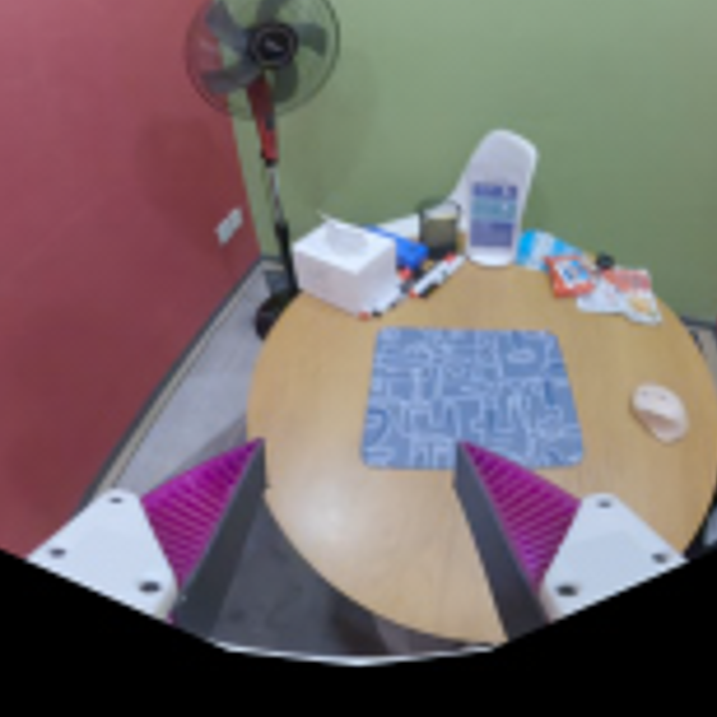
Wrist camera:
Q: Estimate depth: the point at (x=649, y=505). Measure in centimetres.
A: 41.5 centimetres
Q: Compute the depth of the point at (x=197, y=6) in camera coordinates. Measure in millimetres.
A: 998 millimetres
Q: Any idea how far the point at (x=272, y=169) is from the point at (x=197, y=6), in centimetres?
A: 78.4 centimetres
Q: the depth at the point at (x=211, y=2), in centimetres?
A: 68.6 centimetres
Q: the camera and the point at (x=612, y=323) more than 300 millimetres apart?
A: yes
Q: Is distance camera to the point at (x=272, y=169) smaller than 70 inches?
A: yes
